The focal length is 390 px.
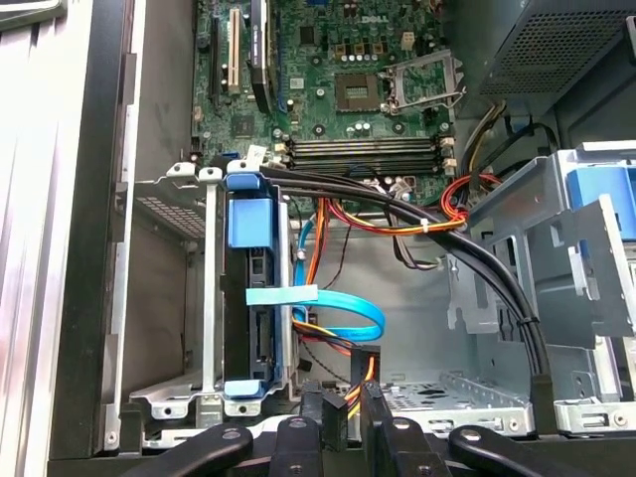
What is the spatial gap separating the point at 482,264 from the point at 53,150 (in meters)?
0.408

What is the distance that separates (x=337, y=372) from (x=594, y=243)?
0.224m

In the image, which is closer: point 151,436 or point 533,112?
point 151,436

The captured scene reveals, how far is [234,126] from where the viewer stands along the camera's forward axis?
37.2cm

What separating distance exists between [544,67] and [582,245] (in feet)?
0.622

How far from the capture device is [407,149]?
1.182ft

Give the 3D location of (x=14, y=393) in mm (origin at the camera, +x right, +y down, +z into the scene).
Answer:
(-268, 133, 342)

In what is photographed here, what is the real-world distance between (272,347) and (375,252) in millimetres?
183

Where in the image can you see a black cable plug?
[336,407]

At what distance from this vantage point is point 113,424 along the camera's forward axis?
0.178 meters

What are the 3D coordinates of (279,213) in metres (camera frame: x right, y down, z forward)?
(-0.021, -0.016, 0.220)

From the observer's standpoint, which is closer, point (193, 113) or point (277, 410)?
point (277, 410)

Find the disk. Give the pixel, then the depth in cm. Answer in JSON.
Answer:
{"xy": [247, 218], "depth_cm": 20.9}

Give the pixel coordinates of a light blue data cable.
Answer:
[343,300]

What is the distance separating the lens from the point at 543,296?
0.754 feet

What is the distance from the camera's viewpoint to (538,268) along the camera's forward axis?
0.769 feet

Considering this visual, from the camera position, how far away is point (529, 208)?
0.241 metres

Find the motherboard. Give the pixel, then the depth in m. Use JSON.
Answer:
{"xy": [348, 90], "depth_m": 0.379}

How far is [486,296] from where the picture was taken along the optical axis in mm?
295

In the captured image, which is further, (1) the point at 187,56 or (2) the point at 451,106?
(1) the point at 187,56

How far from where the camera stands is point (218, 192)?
217 mm
